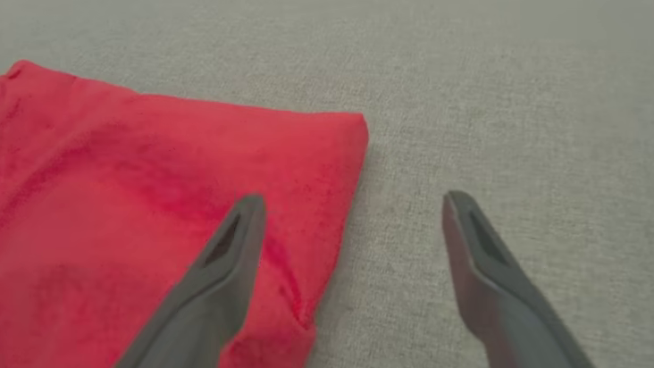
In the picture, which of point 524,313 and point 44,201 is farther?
point 44,201

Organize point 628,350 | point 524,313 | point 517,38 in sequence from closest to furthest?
point 524,313 < point 628,350 < point 517,38

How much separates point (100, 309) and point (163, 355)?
8.7cm

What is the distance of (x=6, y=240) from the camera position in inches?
6.87

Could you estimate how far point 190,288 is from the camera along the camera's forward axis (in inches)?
3.22

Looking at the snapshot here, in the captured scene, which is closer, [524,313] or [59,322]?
[524,313]

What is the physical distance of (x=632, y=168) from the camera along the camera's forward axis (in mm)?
179

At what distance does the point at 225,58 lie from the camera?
0.30 metres

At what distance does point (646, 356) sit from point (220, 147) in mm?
163

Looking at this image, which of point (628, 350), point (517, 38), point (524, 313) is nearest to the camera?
point (524, 313)

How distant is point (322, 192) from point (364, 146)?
37 millimetres

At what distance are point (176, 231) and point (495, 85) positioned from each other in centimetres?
17.2

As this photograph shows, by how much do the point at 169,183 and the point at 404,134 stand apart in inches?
4.32

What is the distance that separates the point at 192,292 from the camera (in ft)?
0.27

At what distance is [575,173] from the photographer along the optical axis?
7.17 inches

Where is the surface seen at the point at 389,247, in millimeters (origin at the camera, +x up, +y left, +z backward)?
(-25, -25, -178)

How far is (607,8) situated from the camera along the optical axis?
0.851 ft

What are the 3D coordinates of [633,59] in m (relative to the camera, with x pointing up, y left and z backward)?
(0.067, -0.168, -0.224)

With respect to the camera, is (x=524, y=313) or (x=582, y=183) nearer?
(x=524, y=313)

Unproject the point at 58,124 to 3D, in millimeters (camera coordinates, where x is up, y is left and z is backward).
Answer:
(28, 126, -208)

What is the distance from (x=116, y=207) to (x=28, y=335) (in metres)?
0.05

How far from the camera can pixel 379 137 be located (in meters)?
0.22

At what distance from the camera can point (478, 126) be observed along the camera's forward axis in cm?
20.9
